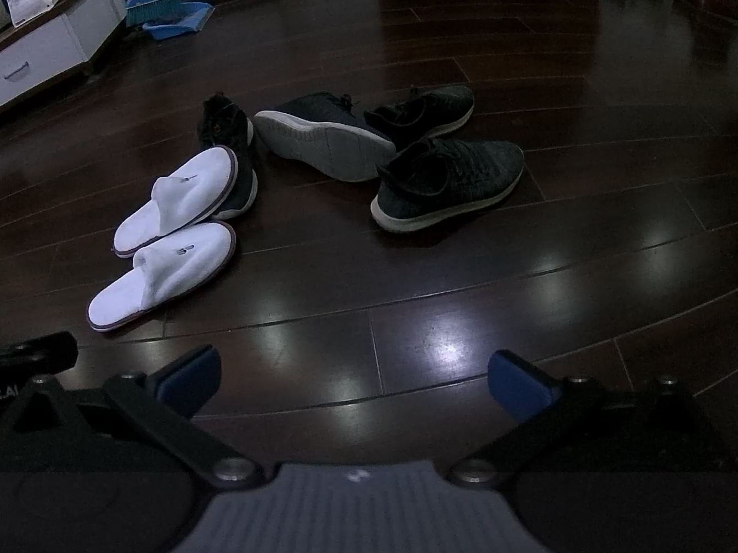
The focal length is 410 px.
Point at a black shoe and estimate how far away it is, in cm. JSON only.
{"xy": [224, 125], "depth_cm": 66.0}
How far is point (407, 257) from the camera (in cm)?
55.2
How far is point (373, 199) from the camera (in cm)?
58.0
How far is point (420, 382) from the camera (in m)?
0.453
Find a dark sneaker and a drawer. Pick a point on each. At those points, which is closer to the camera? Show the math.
Dark sneaker: pixel (436, 179), depth ≈ 53.2 cm
Drawer: pixel (46, 52), depth ≈ 93.6 cm
Depths: 53.2 < 93.6
Closer to the camera: dark sneaker
